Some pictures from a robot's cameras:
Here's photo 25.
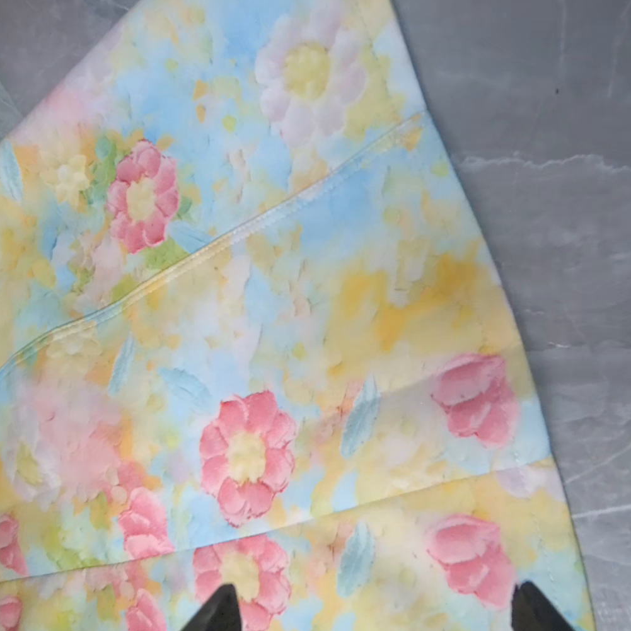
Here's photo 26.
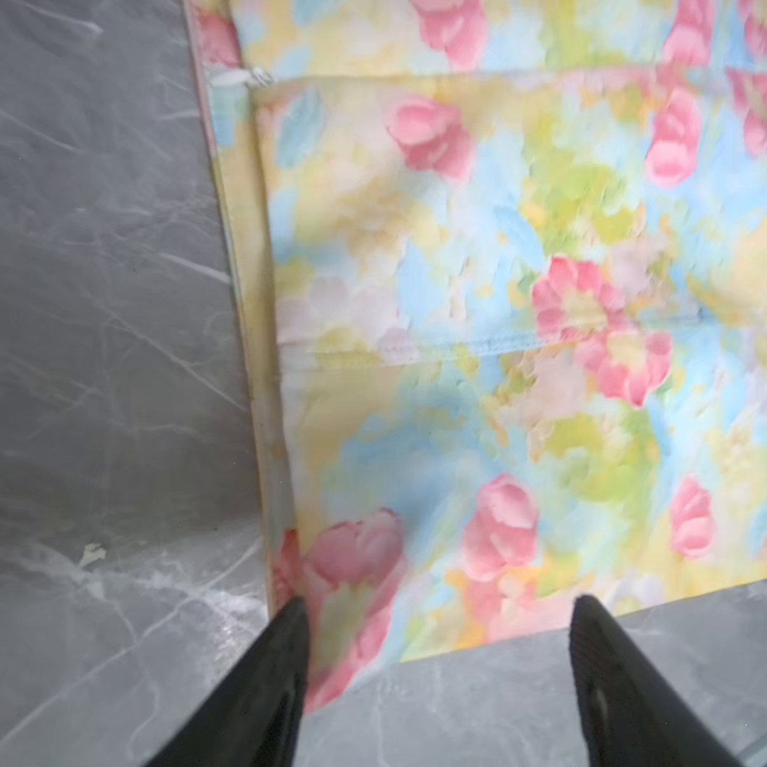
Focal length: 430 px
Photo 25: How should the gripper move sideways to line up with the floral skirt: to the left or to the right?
Left.

